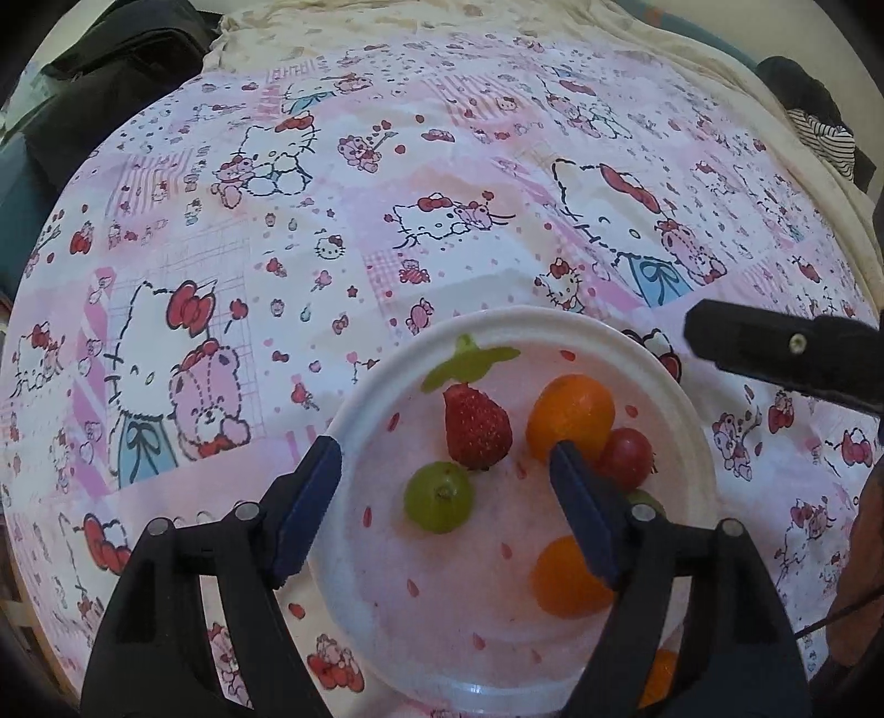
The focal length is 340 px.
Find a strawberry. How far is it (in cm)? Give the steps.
Pixel: (477, 425)
Opposite edges: (476, 389), (481, 469)
Apparent span = √((481 − 476)² + (469 − 389)²) = 80 px
Real span ≈ 3.5 cm
Depth = focal length × real span / apparent span = 340 × 3.5 / 80 = 14.9 cm
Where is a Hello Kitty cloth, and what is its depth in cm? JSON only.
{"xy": [250, 245], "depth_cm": 18.1}
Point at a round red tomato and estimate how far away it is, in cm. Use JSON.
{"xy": [627, 454], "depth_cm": 13.7}
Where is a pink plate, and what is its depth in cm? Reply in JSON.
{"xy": [443, 617], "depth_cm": 12.1}
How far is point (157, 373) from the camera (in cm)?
13.8
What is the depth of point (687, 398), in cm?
14.8
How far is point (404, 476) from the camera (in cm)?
14.5
